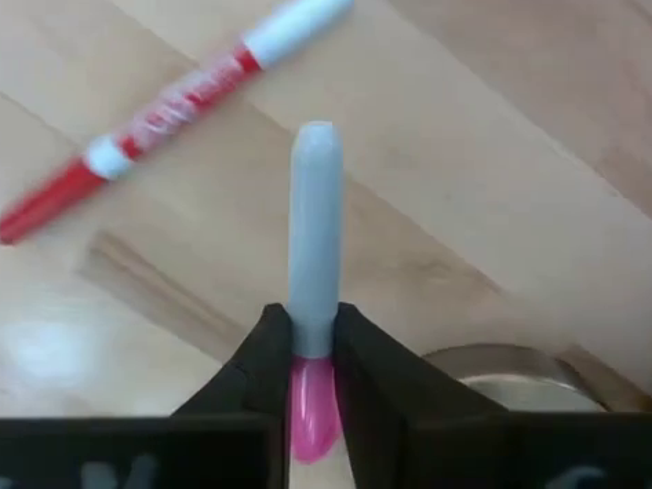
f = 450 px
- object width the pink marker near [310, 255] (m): 0.011
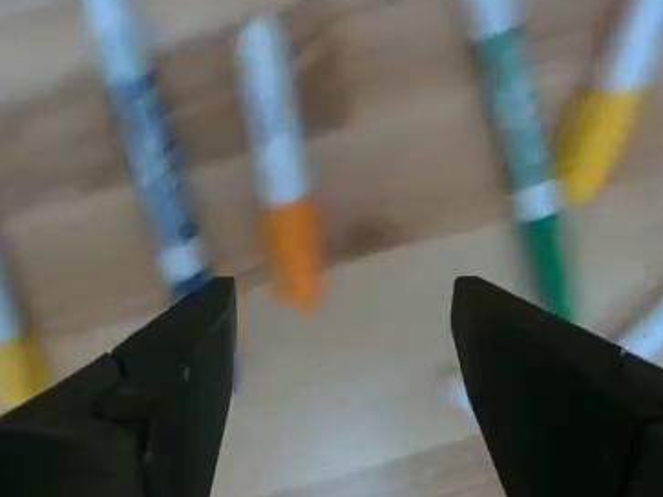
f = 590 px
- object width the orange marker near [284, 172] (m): 0.015
